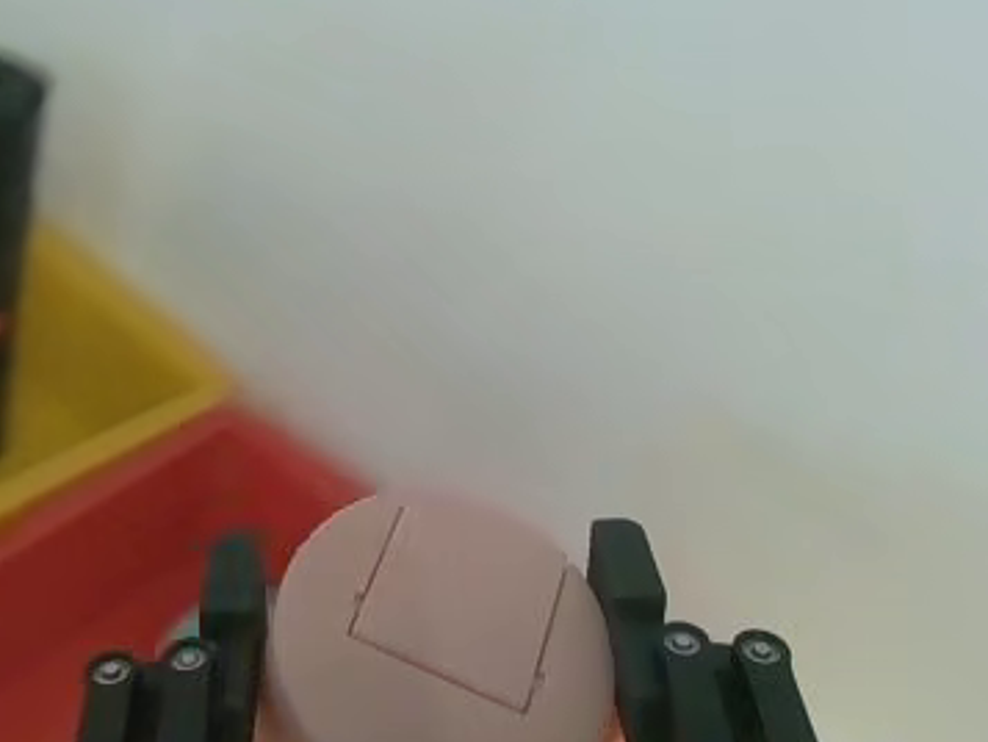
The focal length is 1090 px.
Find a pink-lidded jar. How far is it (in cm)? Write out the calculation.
Pixel: (438, 635)
Endpoints: (266, 665), (604, 627)
Size in pixels = sqrt((604 - 266)^2 + (665 - 627)^2) = 340 px
True size: about 4.4 cm
Depth = focal length * true size / size in pixels = 1090 * 4.4 / 340 = 14.1 cm
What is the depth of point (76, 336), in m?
0.433
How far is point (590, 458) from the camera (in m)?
0.348
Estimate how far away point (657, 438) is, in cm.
33.1
